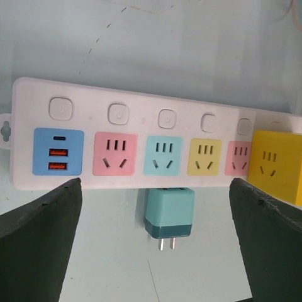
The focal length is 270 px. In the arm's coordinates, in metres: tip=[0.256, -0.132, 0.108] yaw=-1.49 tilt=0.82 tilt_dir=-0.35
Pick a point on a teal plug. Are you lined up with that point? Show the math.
Teal plug: pixel (169, 212)
Spot straight below the gripper: (119, 163)
Error right in the picture: about 0.046 m
Error up in the picture: about -0.050 m
Picture right, in the arm's axes = (cos(yaw), sin(yaw)) = (cos(-1.49), sin(-1.49)) = (0.081, -0.997)
Picture up, in the arm's axes = (-sin(yaw), cos(yaw)) = (0.997, 0.081)
Move = error right * picture right + error up * picture up = 0.046 * (0.081, -0.997) + (-0.050) * (0.997, 0.081) = (-0.046, -0.050) m
Target = tip + move = (0.256, -0.132) + (-0.046, -0.050) = (0.210, -0.182) m
Length of the move = sqrt((-0.046)^2 + (-0.050)^2) = 0.068 m
Lined up (within 0.02 m)? 0.068 >= 0.02, so no
